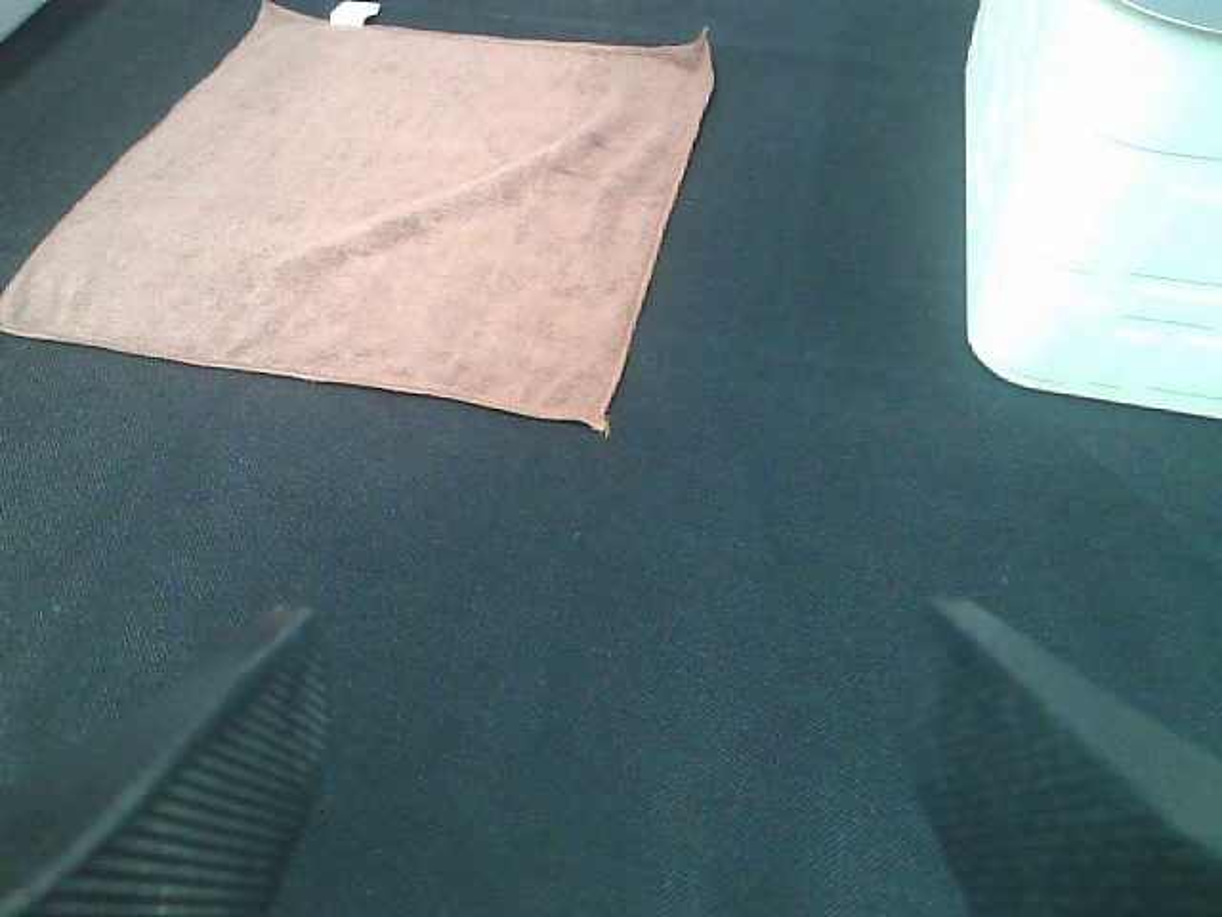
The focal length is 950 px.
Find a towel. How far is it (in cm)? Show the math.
Pixel: (396, 209)
Opposite edges: (133, 148), (661, 233)
Size in the image = √((661 − 133)² + (233 − 148)²) = 535 px
Real size ≈ 32.8 cm
Distance = focal length × real size ÷ size in the image = 950 × 32.8 ÷ 535 = 58.2 cm
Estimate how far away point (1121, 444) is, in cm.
45.2
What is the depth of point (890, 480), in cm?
43.9
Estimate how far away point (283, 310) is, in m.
0.505
